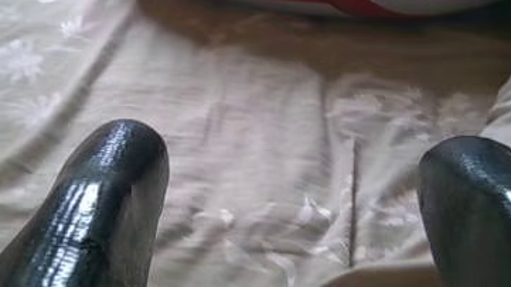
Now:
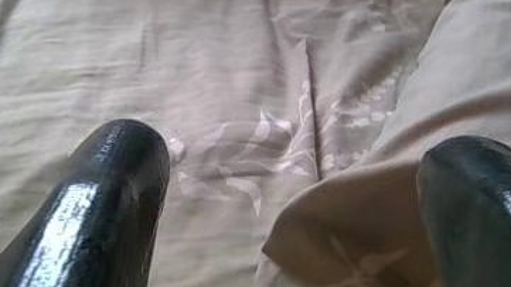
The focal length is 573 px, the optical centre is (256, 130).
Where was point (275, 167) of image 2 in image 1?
[312, 250]
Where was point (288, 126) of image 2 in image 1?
[328, 214]
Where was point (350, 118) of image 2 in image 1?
[386, 215]
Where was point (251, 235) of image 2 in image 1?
out of view
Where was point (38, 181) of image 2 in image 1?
hidden
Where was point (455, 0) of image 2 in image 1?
[495, 123]
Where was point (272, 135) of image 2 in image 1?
[313, 220]
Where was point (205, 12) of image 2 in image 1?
[268, 100]
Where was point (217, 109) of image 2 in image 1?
[266, 189]
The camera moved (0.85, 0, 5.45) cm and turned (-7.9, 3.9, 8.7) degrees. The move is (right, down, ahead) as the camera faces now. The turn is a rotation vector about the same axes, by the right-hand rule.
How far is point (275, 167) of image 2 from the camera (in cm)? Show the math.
In image 1: (312, 250)
Lens distortion: small
With the camera's turn undone = (312, 250) rotated by (7.9, -3.9, -8.7) degrees = (283, 163)
Shift in x = 283 − 275 = 8 px, too small to triangulate
Estimated depth ≈ 43.1 cm
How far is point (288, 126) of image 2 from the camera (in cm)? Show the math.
In image 1: (328, 214)
Lens distortion: small
With the camera's turn undone = (328, 214) rotated by (7.9, -3.9, -8.7) degrees = (294, 126)
Shift in x = 294 − 288 = 6 px, too small to triangulate
Estimated depth ≈ 46.2 cm
